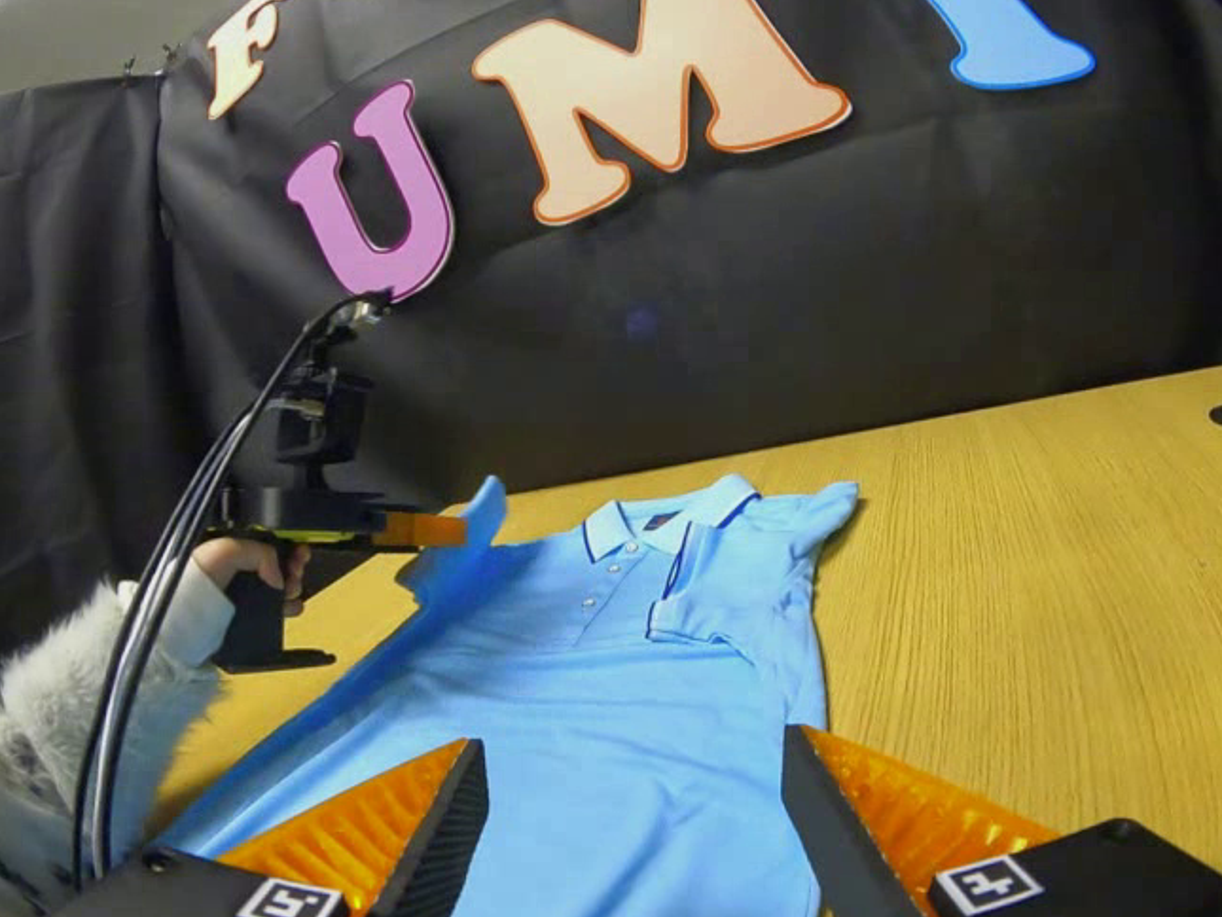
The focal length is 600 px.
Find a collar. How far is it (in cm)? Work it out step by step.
Location: (707, 508)
Edges: (584, 540), (744, 503)
Size in pixels = √((744 − 584)² + (540 − 503)²) = 164 px
Actual size ≈ 15.0 cm
Depth = focal length × actual size ÷ size in pixels = 600 × 15.0 ÷ 164 = 54.9 cm
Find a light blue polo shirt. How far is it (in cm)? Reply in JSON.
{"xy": [605, 645], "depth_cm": 37.0}
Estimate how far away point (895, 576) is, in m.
0.338
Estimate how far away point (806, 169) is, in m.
0.499
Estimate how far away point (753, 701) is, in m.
0.280
